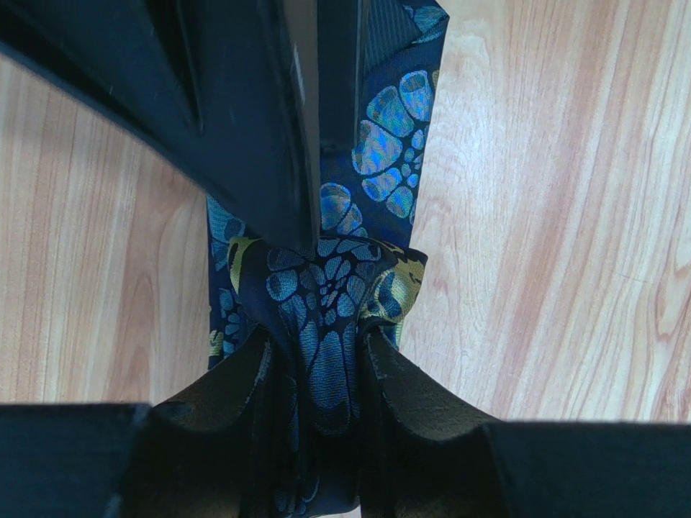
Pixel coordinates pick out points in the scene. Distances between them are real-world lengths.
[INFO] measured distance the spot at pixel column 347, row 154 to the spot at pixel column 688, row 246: 128 millimetres
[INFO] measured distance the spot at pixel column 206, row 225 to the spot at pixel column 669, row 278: 170 millimetres
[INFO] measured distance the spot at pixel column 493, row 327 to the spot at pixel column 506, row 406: 31 millimetres
